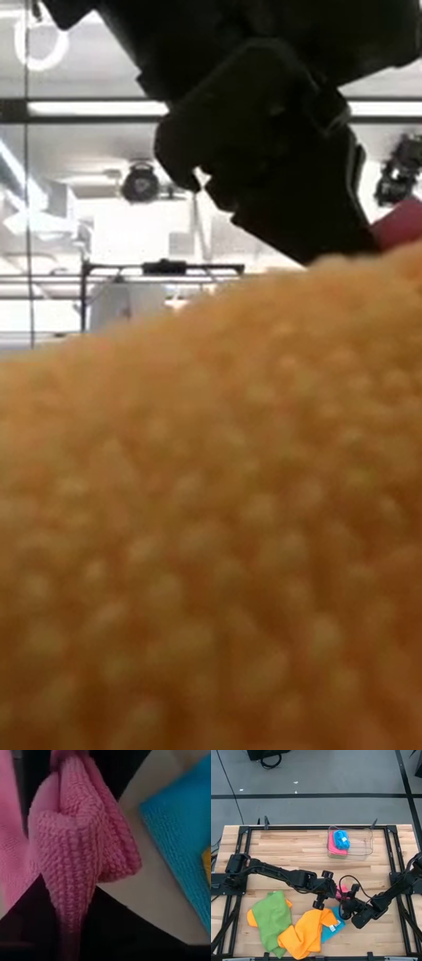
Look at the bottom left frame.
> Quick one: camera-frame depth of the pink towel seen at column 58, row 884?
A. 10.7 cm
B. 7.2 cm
B
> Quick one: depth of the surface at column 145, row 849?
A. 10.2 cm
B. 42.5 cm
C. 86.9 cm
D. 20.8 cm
D
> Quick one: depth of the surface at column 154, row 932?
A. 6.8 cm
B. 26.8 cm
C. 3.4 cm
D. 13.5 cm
A
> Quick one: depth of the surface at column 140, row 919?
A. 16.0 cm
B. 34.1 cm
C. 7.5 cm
C
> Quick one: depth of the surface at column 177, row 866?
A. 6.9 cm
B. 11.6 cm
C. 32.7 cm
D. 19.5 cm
D
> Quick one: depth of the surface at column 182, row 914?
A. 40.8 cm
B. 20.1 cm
B
